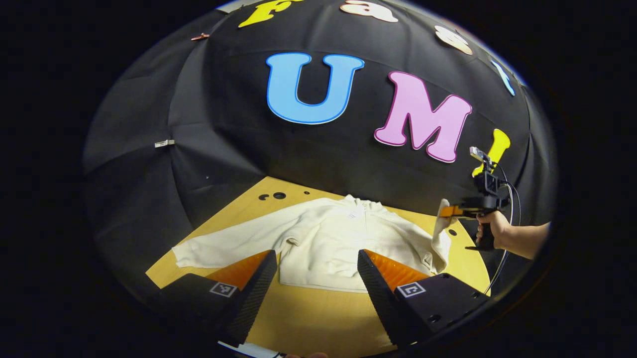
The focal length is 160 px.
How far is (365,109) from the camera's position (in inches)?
17.93

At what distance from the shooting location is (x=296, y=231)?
0.435 metres

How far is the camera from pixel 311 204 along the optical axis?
2.041 feet

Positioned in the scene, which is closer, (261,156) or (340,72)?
(340,72)

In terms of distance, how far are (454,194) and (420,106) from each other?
0.477 meters

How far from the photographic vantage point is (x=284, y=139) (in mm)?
599

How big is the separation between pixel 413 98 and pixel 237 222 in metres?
0.750

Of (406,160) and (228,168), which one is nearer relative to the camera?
(406,160)

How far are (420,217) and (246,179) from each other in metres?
0.889

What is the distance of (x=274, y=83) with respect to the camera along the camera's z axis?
0.446m

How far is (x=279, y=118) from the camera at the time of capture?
53.9 cm

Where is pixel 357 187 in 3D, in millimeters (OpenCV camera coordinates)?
(171, 18, 664)

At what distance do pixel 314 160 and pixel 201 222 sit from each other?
2.314ft

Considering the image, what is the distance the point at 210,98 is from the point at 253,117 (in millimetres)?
269

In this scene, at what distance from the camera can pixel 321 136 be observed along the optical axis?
0.557 m

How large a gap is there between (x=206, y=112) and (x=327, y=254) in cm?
81.3

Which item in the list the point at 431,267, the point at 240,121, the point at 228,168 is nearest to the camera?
the point at 431,267

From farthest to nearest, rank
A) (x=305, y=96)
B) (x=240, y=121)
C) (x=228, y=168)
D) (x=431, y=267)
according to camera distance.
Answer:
(x=228, y=168) → (x=240, y=121) → (x=305, y=96) → (x=431, y=267)

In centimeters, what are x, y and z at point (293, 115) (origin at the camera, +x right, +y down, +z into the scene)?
(-8.4, -26.8, 50.4)

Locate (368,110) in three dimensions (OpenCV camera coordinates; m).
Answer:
(0.167, -0.275, 0.456)

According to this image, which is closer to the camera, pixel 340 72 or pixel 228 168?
pixel 340 72

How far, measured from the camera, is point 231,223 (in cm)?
45.8

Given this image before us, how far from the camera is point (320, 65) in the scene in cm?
39.1
